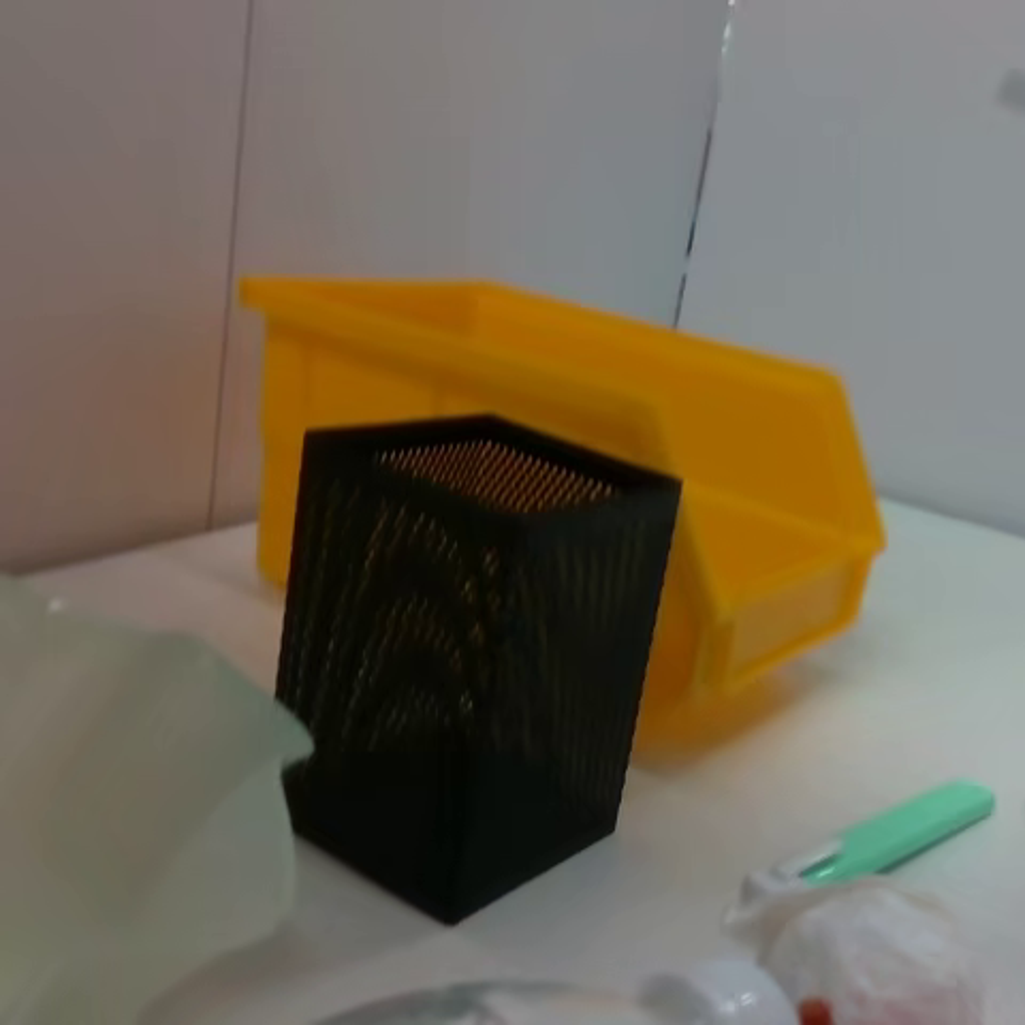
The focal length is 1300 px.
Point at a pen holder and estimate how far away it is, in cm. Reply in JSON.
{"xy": [472, 652], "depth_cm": 30.1}
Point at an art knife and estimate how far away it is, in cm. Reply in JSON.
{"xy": [887, 836], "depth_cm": 38.5}
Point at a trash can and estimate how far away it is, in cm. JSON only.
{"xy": [748, 472], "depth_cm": 52.0}
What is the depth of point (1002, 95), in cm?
77.1
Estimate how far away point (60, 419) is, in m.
0.486
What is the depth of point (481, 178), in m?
0.661
